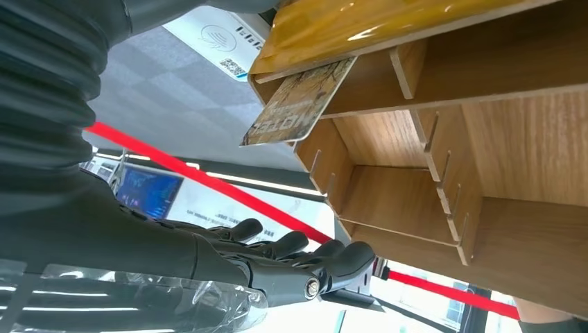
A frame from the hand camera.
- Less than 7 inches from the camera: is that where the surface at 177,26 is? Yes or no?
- no
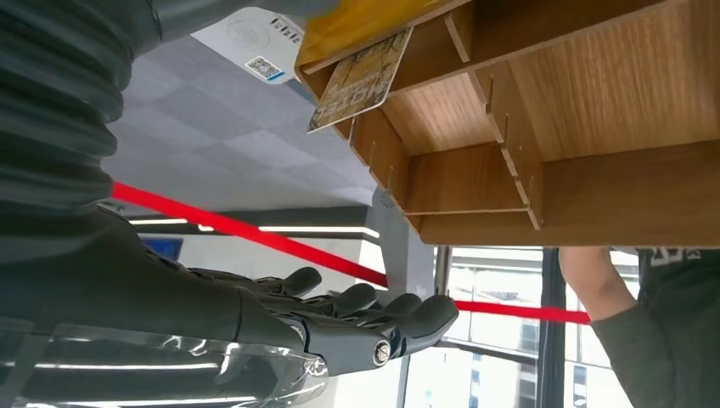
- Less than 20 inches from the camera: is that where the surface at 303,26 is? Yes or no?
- yes
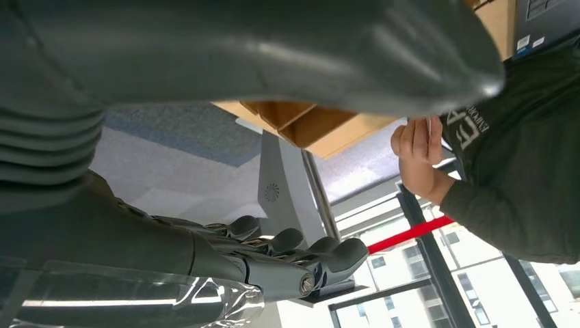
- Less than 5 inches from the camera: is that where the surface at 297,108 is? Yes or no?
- no
